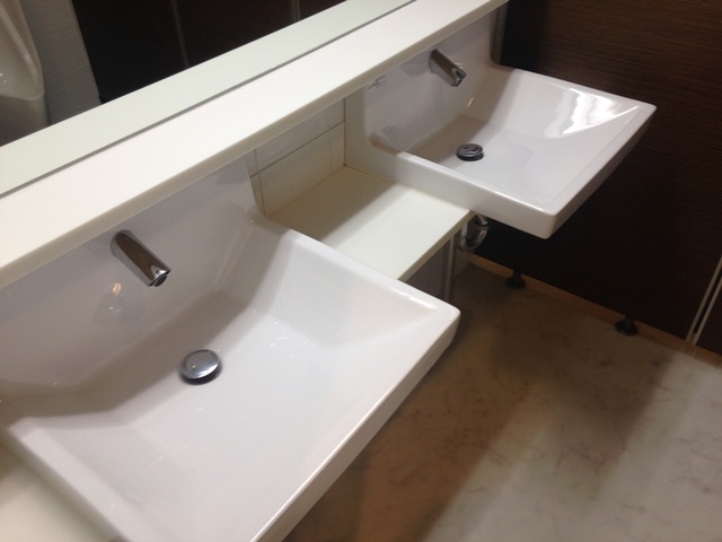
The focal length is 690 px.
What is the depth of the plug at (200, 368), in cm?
111.1
